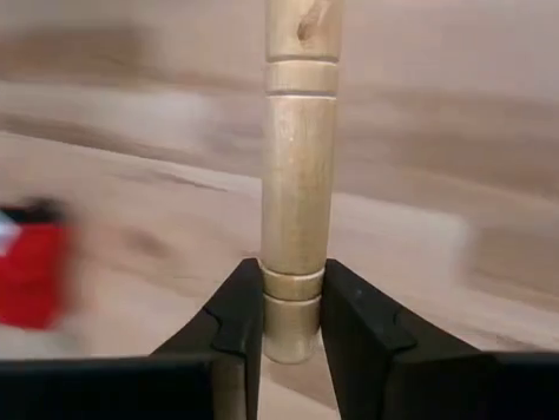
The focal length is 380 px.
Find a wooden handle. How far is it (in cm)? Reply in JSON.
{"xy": [302, 14], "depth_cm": 7.3}
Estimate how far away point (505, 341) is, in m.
0.175
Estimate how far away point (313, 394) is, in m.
0.238
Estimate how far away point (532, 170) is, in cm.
15.6
